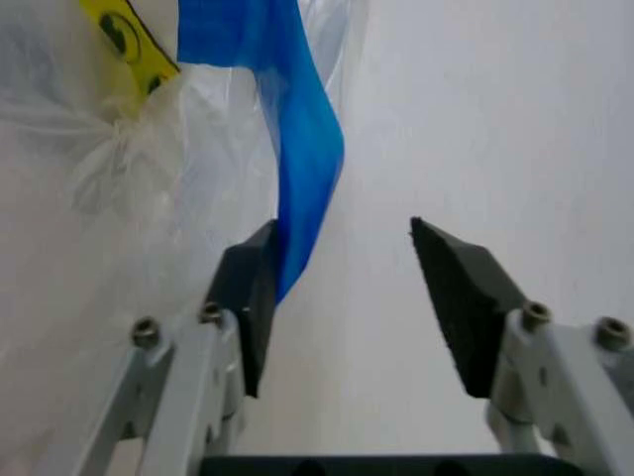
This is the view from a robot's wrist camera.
What's the camera depth reading for the surface at (x=328, y=60), in metres?
=> 0.240 metres.
Tell me the distance between the camera and the surface at (x=431, y=376). Answer in metres.
=> 0.252 metres.
How far does the camera sit from the surface at (x=333, y=396), in metres?
=> 0.253 metres.
Estimate depth: the surface at (x=591, y=310). Answer in metres.
=> 0.247 metres.
How far off is the surface at (x=387, y=59) from whoever took this picture, in metres?
=> 0.241 metres.
How far from the camera would you say the surface at (x=608, y=156) is, in metres?
=> 0.242 metres.
Camera distance of the surface at (x=608, y=149), in metres?
=> 0.242 metres.
